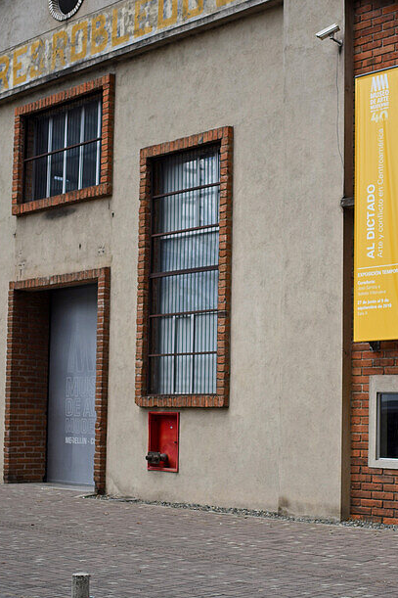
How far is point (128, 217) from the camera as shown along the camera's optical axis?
18321mm

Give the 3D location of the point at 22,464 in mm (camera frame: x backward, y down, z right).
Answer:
(-20322, 3174, -3399)

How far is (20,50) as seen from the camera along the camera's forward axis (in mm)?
21278

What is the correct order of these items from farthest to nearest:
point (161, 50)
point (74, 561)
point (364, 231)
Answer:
point (161, 50) > point (364, 231) > point (74, 561)

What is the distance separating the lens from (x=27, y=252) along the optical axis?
20.4 metres

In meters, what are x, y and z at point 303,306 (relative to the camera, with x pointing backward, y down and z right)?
(-14.91, 0.11, 1.47)

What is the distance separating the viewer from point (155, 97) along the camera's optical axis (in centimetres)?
1807

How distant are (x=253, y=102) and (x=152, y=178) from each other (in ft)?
8.67

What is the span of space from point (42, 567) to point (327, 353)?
5.55m

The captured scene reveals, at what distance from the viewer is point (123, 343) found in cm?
1808

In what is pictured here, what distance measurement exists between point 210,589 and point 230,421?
22.5 feet

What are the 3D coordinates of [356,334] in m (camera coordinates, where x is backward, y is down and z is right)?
(-14.10, 0.47, 2.10)

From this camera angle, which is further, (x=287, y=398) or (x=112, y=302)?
(x=112, y=302)

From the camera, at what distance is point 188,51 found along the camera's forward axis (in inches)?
692

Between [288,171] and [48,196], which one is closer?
[288,171]

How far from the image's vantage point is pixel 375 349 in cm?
1404

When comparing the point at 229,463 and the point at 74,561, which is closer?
the point at 74,561

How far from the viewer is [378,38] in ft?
47.8

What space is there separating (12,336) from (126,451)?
3.89 m

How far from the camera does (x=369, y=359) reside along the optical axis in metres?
14.1

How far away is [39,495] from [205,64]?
7771 millimetres

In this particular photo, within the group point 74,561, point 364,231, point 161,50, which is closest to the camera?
point 74,561

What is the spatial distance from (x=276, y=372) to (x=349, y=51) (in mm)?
4627
